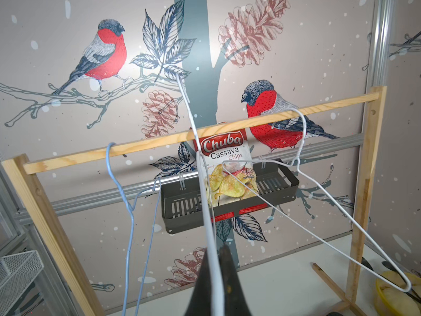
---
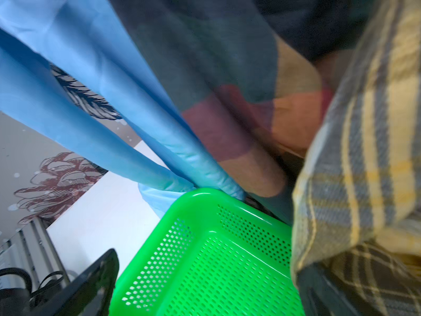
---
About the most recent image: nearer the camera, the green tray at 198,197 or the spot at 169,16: The spot at 169,16.
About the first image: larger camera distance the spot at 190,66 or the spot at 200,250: The spot at 200,250.
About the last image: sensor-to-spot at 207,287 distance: 30.7 centimeters.
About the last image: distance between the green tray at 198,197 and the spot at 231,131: 19.7 centimeters.
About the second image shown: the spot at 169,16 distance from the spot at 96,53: 6.7 centimeters.
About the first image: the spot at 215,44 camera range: 52.3 centimeters.
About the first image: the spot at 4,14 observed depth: 41.0 centimeters.
